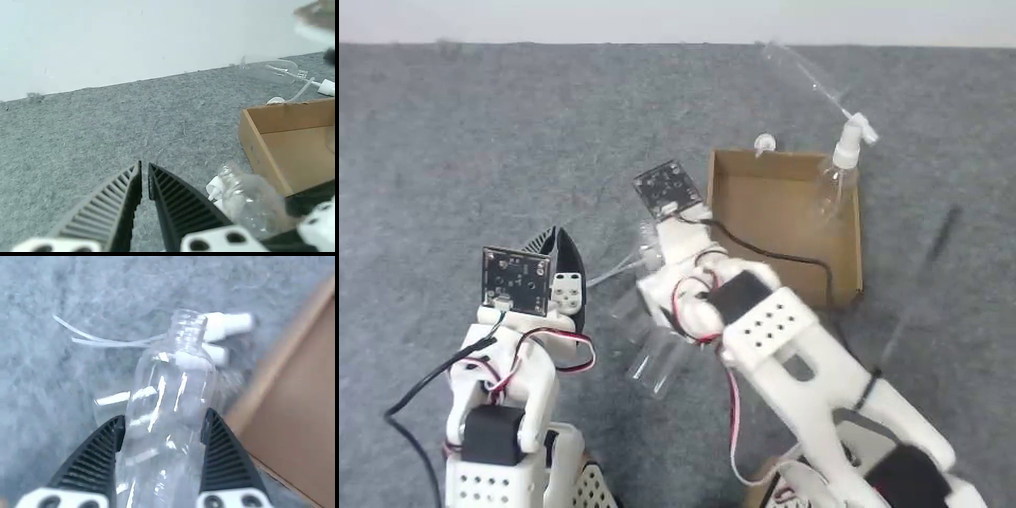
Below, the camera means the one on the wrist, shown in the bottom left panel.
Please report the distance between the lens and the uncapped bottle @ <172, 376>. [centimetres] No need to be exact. 15 cm
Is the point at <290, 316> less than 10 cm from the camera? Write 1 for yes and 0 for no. 0
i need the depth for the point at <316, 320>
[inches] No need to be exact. 8 in
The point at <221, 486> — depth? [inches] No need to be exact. 3 in
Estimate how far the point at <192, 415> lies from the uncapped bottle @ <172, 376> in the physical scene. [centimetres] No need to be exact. 3 cm
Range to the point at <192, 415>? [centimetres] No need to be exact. 15 cm
